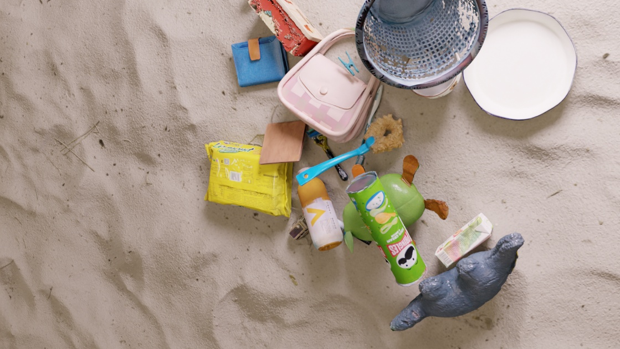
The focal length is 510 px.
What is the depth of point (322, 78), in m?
1.052
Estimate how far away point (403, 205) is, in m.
1.036
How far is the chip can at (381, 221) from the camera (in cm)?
100.9
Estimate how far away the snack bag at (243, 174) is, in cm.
121.9
